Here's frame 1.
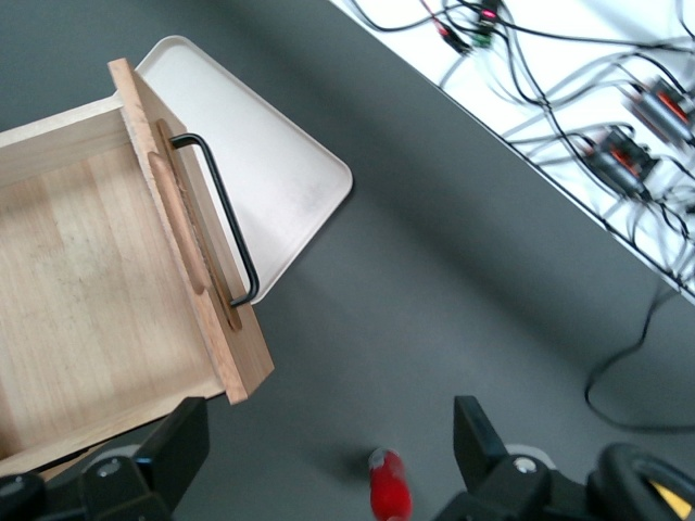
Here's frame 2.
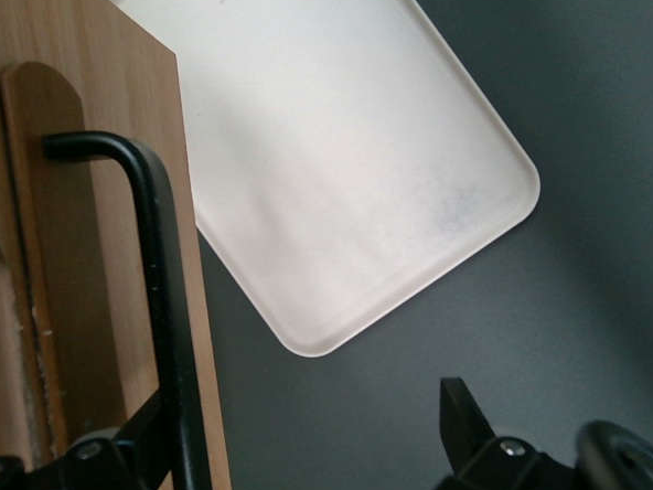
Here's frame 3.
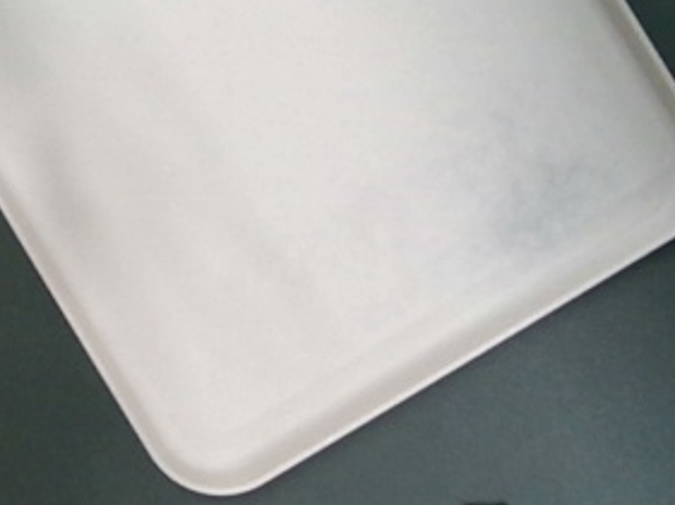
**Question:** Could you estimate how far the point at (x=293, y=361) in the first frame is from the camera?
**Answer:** 63.4 centimetres

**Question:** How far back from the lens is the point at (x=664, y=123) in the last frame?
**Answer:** 40.6 centimetres

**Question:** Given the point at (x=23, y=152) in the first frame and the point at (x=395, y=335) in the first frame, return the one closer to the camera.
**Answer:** the point at (x=23, y=152) in the first frame

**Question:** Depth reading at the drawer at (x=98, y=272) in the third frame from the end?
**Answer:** 42.0 centimetres

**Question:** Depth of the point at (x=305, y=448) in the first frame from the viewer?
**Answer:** 62.8 centimetres

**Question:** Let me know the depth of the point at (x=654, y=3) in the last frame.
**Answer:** 40.3 centimetres

